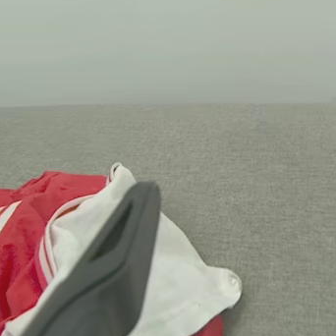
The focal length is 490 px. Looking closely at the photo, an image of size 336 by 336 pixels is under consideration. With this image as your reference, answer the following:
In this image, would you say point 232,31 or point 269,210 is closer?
point 269,210

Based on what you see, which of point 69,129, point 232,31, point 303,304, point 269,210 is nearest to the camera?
point 303,304

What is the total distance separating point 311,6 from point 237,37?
10.7 cm

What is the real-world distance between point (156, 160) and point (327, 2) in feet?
1.093

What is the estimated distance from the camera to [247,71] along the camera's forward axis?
659 mm

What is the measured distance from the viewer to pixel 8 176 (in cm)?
42.9

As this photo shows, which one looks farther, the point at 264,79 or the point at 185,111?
the point at 264,79

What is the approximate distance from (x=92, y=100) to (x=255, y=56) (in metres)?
0.262

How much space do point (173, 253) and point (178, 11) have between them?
0.429 meters

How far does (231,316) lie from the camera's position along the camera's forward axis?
270mm

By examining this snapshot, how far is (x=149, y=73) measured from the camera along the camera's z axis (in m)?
0.703

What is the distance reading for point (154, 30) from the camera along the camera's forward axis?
2.177 feet

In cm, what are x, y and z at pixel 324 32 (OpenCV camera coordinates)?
(20.2, -17.7, 60.0)

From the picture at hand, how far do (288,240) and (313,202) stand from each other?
44 millimetres

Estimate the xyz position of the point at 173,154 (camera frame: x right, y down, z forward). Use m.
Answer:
(0.005, -0.012, 0.419)

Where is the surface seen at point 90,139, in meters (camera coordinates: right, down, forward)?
(-0.072, -0.028, 0.470)

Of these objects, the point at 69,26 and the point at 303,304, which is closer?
the point at 303,304

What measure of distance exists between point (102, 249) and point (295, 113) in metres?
0.404

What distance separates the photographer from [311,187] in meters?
0.350

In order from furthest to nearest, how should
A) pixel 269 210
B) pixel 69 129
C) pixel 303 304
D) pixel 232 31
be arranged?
1. pixel 232 31
2. pixel 69 129
3. pixel 269 210
4. pixel 303 304

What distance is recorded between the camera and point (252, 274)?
0.291 metres

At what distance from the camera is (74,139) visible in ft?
1.558

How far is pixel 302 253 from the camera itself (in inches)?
11.68
